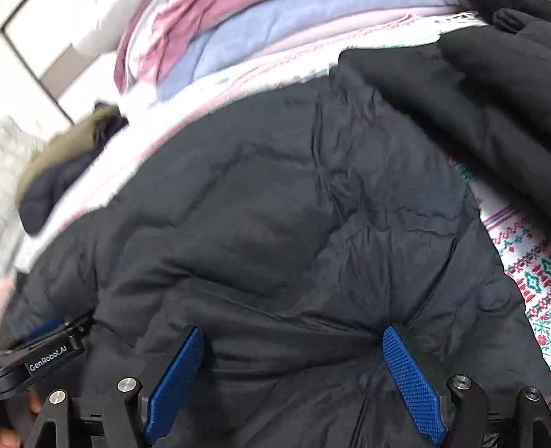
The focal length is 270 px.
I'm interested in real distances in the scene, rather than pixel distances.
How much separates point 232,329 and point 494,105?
0.217 m

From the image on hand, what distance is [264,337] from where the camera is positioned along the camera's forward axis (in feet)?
0.395

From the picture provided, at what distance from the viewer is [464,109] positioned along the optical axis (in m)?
0.141

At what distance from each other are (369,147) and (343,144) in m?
0.017

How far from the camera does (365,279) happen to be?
12.4cm

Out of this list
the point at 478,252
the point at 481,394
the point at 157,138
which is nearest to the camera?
the point at 481,394

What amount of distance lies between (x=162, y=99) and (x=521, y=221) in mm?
711

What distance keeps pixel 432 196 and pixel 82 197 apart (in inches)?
30.16

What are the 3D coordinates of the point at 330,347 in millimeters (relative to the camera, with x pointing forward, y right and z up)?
(115, 25, -57)

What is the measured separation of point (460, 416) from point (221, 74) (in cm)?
64.9

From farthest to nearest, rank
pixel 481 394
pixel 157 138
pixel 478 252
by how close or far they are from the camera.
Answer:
pixel 157 138 → pixel 478 252 → pixel 481 394

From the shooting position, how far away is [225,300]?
134 millimetres

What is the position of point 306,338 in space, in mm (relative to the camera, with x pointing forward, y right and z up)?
(117, 14, -52)

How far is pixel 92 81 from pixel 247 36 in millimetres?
1693

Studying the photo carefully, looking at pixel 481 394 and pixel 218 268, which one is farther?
pixel 218 268

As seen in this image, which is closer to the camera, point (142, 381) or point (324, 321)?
point (142, 381)

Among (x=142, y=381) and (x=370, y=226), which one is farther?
(x=370, y=226)

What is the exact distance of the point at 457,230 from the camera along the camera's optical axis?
126mm

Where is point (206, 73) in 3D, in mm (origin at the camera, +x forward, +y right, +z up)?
(552, -162, 350)

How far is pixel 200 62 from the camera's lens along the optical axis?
1.765ft

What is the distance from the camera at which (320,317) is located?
0.395ft

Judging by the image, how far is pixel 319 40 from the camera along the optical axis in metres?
0.503

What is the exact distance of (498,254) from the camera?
0.393 feet
